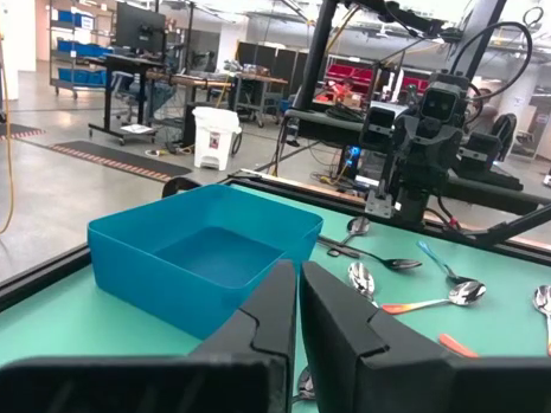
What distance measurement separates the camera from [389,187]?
2.750 feet

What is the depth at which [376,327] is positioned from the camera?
6.7 centimetres

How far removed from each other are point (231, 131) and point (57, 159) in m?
1.647

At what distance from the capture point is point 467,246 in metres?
0.706

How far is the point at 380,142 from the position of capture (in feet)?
2.024

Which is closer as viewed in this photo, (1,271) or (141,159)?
(1,271)

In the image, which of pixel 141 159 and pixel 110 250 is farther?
pixel 141 159

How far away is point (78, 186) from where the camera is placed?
9.665ft

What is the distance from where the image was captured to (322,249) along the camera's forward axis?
59.4 centimetres

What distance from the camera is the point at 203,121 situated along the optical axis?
3.829 metres

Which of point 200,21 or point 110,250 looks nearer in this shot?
point 110,250

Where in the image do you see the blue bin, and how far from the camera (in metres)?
[206, 259], 0.491 metres

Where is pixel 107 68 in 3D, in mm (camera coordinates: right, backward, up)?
(-1827, -4096, 1505)

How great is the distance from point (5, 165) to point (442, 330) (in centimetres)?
362.9

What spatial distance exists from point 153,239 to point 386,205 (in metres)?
0.500

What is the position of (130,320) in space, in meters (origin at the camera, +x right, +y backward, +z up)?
(-0.135, -0.353, -0.106)

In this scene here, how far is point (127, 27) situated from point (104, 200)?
215.4 cm

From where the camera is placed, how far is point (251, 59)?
5307 mm
